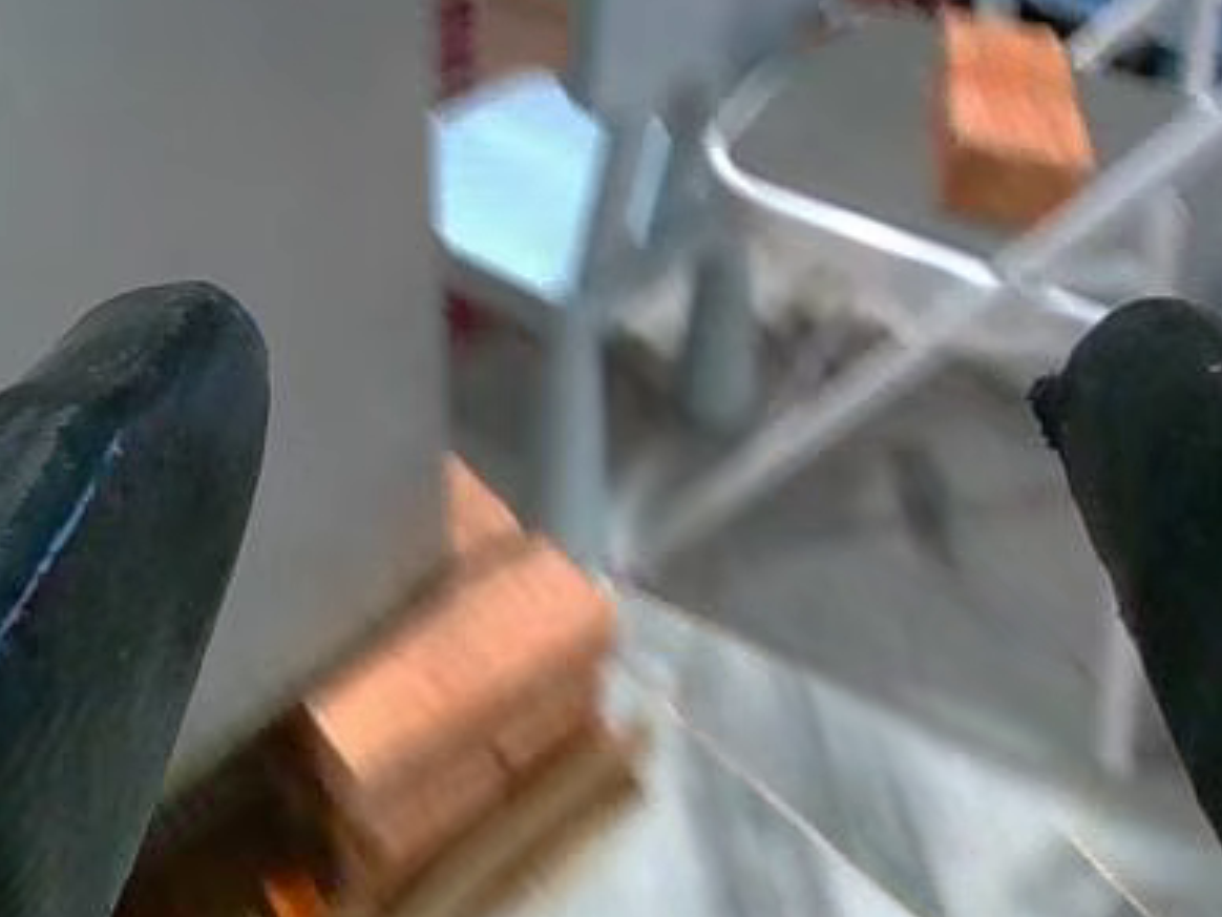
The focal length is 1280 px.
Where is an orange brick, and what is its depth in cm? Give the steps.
Location: (429, 694)
Opposite edges: (318, 777), (586, 578)
Span in pixels = √((586 − 318)² + (777 − 578)²) = 334 px
Physical span ≈ 21.1 cm
Distance = focal length × physical span ÷ span in pixels = 1280 × 21.1 ÷ 334 = 80.9 cm
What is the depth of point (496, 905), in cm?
87.0
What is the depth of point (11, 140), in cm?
47.6
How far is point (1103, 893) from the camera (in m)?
0.905
